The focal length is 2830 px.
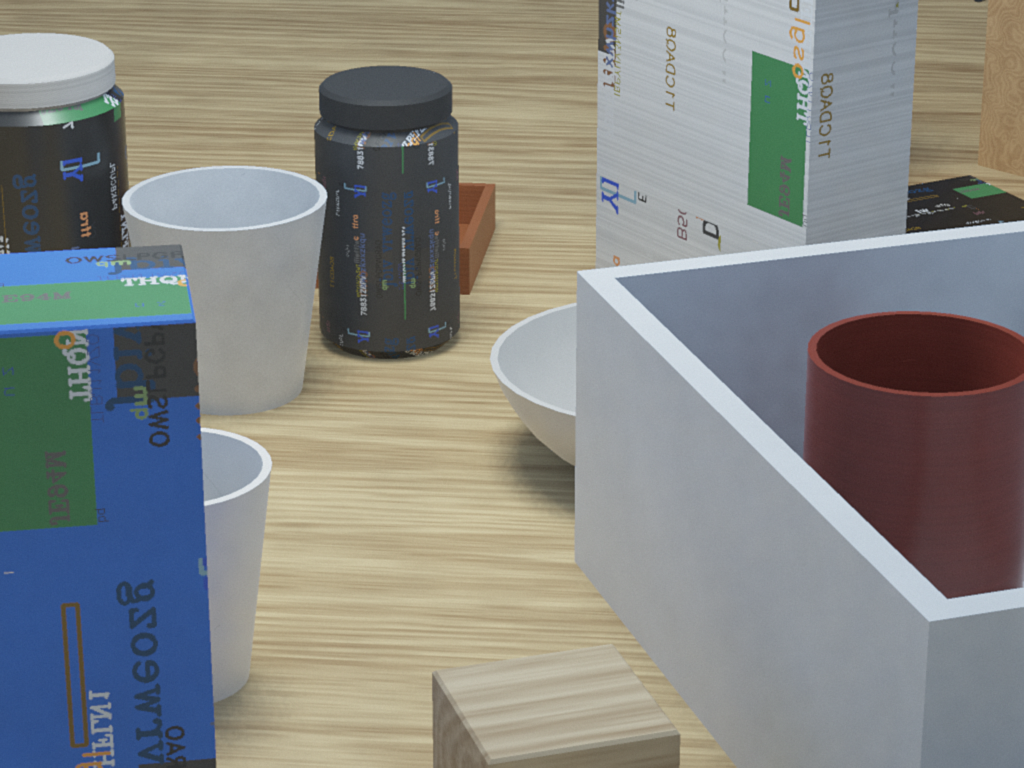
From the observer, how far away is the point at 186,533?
832 mm

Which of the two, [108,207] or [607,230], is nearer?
[108,207]

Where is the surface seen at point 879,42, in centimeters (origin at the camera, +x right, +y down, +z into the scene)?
(16.1, -15.0, 123.8)

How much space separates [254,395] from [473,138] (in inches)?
16.23

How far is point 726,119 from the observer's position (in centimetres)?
127.8

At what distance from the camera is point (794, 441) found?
1099 mm

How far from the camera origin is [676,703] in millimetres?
994

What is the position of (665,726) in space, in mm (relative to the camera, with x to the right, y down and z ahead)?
(46, 104, 856)

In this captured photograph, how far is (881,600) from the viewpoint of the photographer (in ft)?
2.69

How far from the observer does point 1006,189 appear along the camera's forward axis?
152.2 centimetres

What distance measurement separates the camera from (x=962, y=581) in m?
0.98

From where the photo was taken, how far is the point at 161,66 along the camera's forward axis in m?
1.75

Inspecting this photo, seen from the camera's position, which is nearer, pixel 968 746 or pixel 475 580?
pixel 968 746

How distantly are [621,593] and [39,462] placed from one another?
0.978 ft

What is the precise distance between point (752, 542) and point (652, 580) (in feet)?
0.34

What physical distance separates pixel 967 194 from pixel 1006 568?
1.690 feet

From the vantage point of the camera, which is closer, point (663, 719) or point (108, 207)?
point (663, 719)

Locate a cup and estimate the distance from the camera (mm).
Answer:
(240,274), 1200 mm
